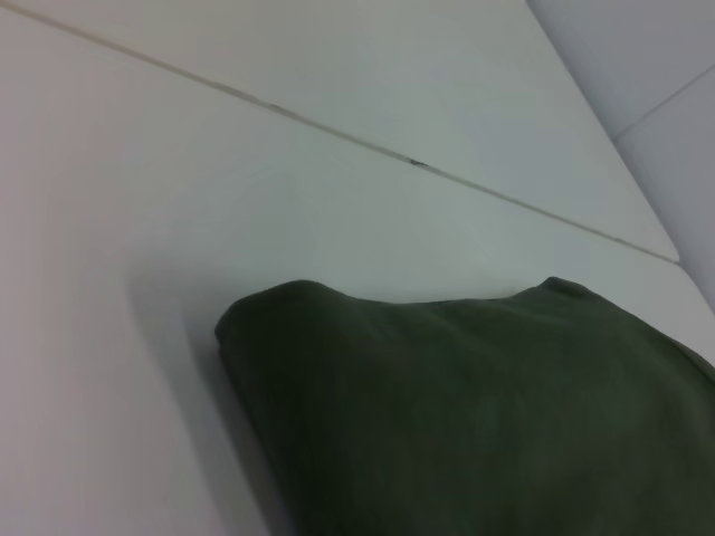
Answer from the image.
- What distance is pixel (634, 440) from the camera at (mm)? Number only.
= 265
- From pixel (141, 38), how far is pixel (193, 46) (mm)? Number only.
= 30
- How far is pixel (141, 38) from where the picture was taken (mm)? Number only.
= 292
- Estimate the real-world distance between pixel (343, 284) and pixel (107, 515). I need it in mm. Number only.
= 148
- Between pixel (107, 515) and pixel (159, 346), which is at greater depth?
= pixel (159, 346)
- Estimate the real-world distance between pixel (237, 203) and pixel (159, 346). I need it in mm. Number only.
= 84
